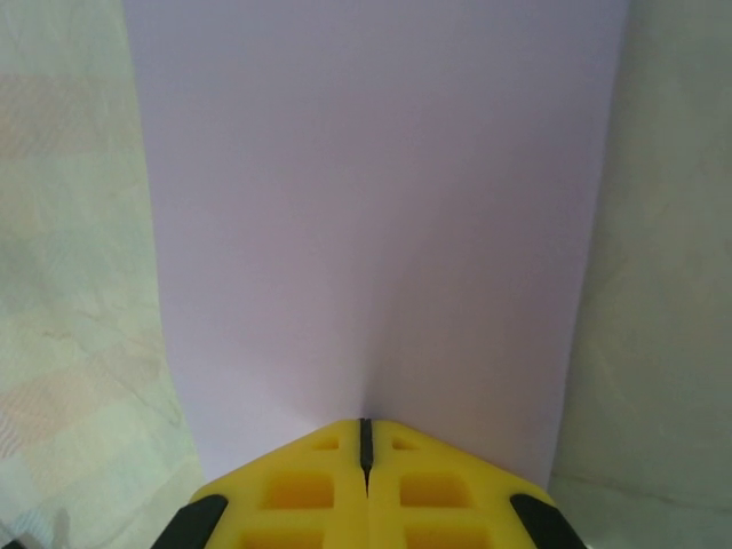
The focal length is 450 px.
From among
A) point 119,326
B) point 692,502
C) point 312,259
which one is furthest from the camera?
point 119,326

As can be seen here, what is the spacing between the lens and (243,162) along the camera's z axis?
9.0 centimetres

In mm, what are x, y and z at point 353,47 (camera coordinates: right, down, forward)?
(-1, -35, 68)

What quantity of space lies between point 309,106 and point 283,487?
63mm

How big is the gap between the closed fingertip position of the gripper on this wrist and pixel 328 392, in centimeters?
1.4

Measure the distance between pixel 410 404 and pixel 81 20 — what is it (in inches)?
4.53

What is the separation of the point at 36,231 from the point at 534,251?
0.561 feet

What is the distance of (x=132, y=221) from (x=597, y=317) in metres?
0.113

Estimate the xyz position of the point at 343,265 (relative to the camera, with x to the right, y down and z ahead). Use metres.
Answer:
(-0.003, -0.002, 0.083)

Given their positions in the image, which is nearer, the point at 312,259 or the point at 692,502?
the point at 692,502

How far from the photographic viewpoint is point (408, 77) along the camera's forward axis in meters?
0.065

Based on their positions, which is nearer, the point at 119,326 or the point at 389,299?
the point at 389,299

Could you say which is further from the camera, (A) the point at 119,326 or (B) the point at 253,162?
(A) the point at 119,326

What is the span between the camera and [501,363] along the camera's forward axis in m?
0.072

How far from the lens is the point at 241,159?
8.9 centimetres

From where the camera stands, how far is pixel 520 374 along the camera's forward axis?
0.070m

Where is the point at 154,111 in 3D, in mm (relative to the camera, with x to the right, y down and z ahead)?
(-46, -37, 100)

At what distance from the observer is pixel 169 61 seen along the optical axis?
0.303 ft

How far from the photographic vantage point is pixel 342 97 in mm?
73

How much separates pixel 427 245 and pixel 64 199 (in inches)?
4.89

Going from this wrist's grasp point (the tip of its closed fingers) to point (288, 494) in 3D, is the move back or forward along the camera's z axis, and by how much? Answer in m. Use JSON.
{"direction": "back", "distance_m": 0.021}

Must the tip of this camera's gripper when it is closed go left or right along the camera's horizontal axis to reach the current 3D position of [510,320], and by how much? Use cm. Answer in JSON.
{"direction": "right", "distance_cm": 2.1}

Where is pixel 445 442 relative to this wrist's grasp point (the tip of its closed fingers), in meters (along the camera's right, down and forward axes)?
(0.014, -0.004, -0.009)

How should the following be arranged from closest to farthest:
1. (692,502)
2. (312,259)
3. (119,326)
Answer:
(692,502) → (312,259) → (119,326)

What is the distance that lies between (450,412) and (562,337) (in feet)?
0.084

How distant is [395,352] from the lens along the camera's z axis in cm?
8.3

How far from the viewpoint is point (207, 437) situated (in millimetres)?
135
